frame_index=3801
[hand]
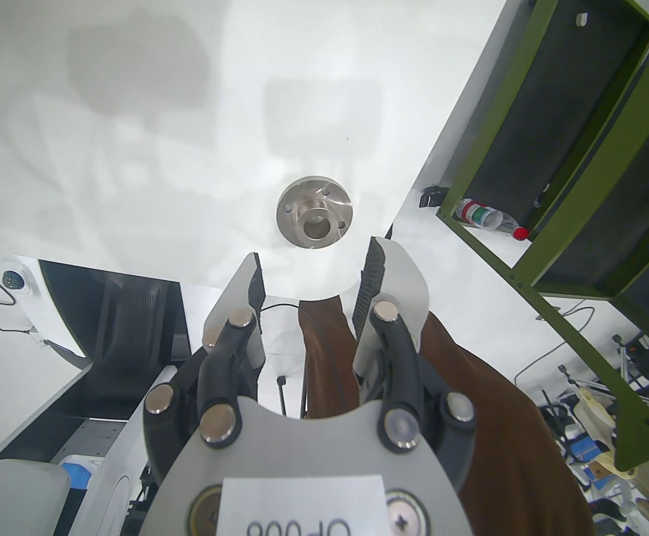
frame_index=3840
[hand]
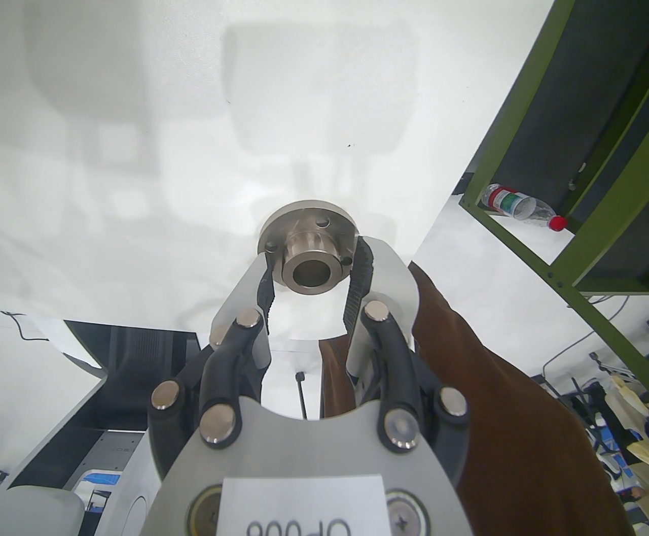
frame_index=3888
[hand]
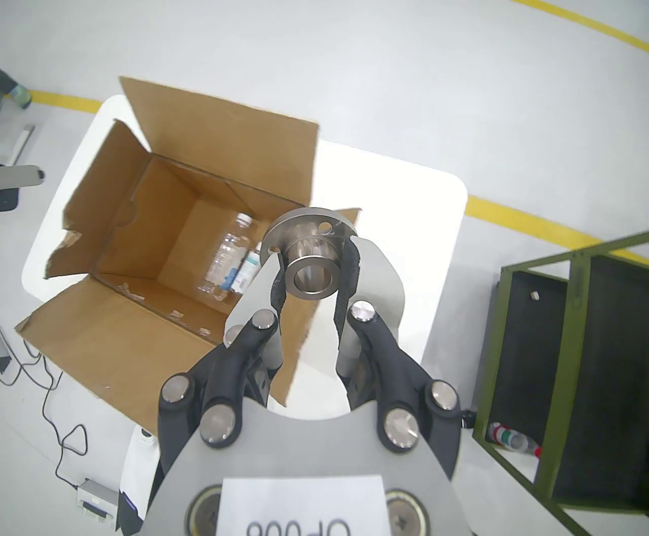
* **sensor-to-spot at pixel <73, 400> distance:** 110 centimeters
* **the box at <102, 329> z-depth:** 32 centimeters
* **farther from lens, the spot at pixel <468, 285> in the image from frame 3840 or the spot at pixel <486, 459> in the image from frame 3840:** The spot at pixel <468, 285> in the image from frame 3840
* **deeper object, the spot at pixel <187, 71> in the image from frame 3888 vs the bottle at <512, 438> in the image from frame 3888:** The spot at pixel <187, 71> in the image from frame 3888
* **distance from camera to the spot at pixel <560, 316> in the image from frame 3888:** 88 centimeters
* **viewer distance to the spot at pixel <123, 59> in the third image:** 142 centimeters
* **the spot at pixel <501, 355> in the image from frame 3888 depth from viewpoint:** 87 centimeters
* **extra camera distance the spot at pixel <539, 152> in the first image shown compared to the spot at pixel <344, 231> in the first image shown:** 50 centimeters
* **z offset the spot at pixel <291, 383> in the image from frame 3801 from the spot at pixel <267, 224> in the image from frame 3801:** 130 centimeters
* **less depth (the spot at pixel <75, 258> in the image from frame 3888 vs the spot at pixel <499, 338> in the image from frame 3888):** The spot at pixel <75, 258> in the image from frame 3888
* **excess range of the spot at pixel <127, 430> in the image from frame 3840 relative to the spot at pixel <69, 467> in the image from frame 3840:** 14 centimeters
